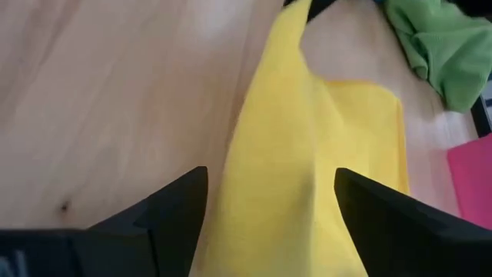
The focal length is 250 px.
fingertips to the yellow cloth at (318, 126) along approach axis: 0.085 m.
required lateral move for the yellow cloth: Right.
